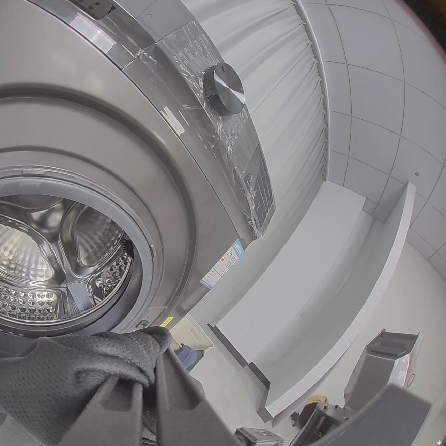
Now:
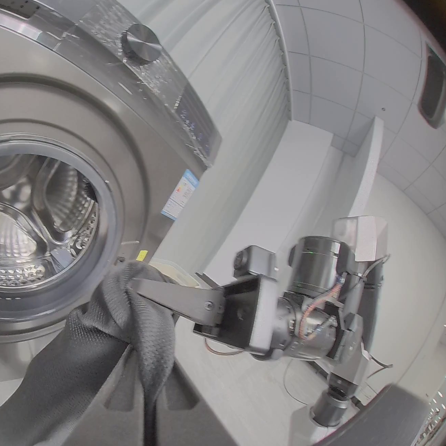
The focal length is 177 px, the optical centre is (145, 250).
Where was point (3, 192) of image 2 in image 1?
[32, 214]
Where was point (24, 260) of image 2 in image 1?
[38, 285]
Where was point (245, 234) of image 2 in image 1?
[266, 293]
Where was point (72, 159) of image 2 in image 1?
[117, 215]
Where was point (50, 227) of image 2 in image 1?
[73, 259]
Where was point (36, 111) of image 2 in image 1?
[85, 145]
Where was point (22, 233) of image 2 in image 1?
[43, 258]
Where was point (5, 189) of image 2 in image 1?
[35, 211]
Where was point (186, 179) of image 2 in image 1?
[233, 248]
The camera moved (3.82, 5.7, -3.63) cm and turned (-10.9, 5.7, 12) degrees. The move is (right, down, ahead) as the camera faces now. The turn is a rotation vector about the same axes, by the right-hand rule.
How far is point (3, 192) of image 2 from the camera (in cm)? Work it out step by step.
In image 1: (32, 214)
Lens distortion: too large to triangulate
Depth ≈ 38.5 cm
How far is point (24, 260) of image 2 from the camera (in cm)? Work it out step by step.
In image 1: (38, 285)
Lens distortion: too large to triangulate
Depth ≈ 52.2 cm
